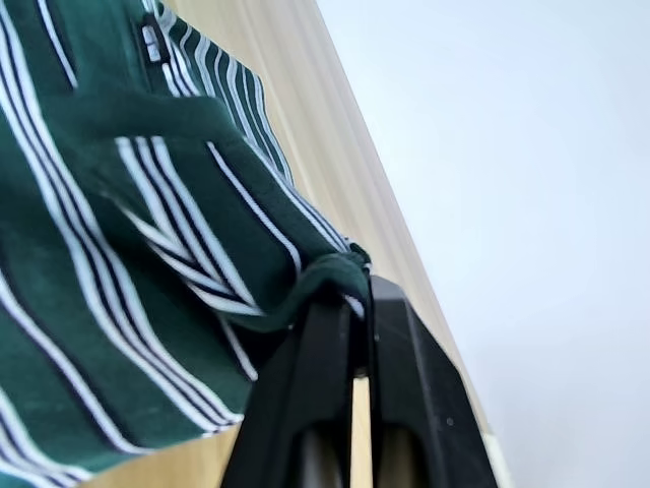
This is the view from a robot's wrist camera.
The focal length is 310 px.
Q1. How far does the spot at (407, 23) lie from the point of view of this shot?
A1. 23.0 inches

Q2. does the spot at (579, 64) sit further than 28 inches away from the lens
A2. no

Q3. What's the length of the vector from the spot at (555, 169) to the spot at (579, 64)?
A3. 6.4 inches

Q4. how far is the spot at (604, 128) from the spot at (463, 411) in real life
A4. 24.6 inches

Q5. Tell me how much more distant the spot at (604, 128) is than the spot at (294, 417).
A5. 16.4 inches

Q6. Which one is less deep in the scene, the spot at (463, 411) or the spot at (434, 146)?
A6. the spot at (463, 411)

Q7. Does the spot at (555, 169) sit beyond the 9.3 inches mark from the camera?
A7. yes

